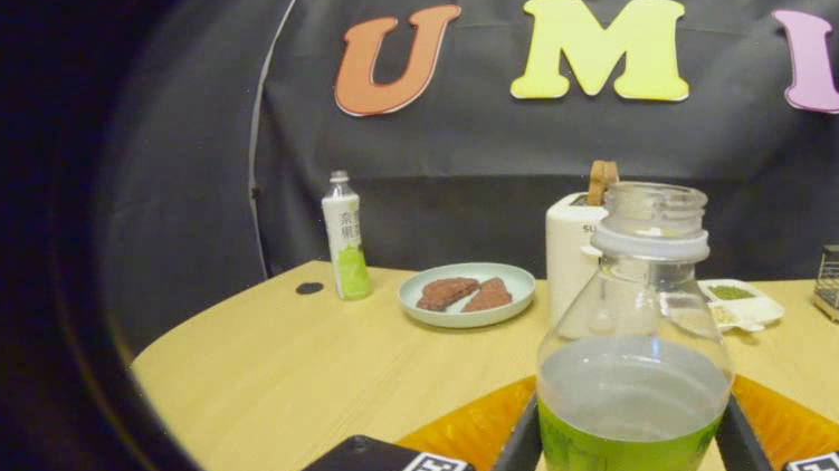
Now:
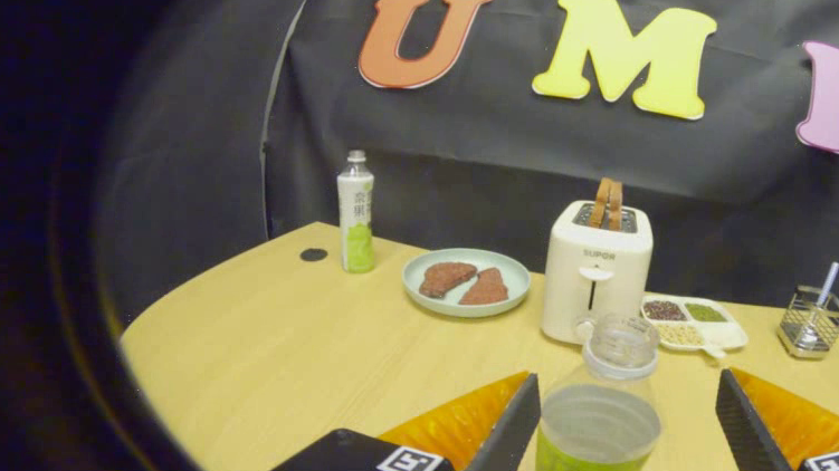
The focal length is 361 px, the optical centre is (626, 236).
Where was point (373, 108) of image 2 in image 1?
[355, 138]
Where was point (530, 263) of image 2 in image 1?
[533, 268]
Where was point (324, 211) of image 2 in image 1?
[318, 247]
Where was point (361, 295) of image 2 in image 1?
[359, 317]
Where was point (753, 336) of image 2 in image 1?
[788, 307]
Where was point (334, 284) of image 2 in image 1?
[331, 311]
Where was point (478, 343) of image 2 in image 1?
[486, 350]
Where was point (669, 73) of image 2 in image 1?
[646, 59]
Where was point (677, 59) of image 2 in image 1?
[652, 45]
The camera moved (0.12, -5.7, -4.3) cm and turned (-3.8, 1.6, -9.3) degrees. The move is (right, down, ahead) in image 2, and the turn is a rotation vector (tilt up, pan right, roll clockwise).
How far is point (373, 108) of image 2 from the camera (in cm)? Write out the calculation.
Same point in image 1: (355, 138)
Lens distortion: too large to triangulate
Depth: about 58.4 cm
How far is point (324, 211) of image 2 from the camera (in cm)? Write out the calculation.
Same point in image 1: (318, 247)
Lens distortion: too large to triangulate
Depth: about 62.1 cm
